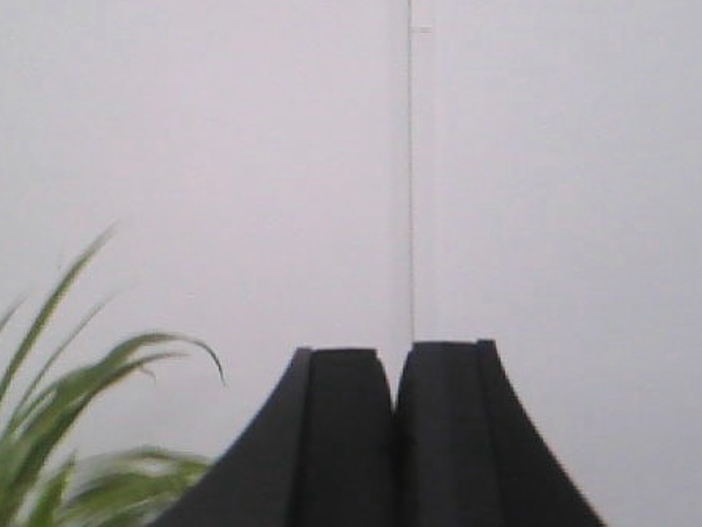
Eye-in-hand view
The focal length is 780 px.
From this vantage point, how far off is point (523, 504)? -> It's about 0.083m away.
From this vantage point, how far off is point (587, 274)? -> It's about 0.858m away.
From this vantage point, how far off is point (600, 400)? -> It's about 0.872m away.
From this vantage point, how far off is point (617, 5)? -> It's about 0.835m away.
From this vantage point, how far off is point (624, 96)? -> It's about 0.845m away.
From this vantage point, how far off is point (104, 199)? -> It's about 0.798m away.
